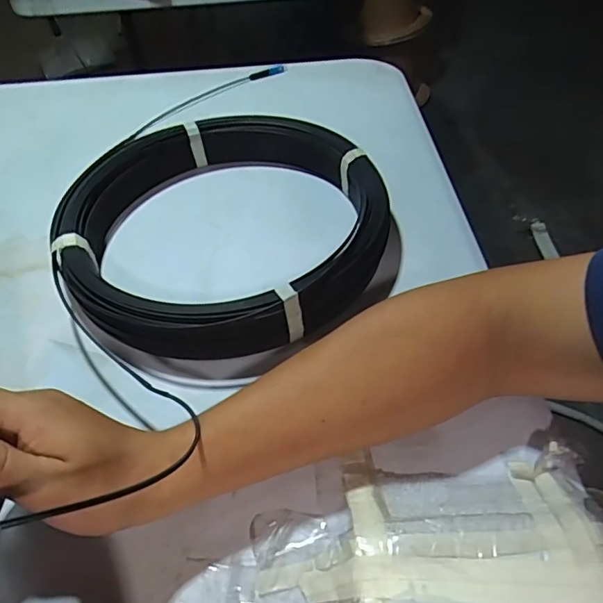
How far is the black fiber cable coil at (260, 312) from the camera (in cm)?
47.1
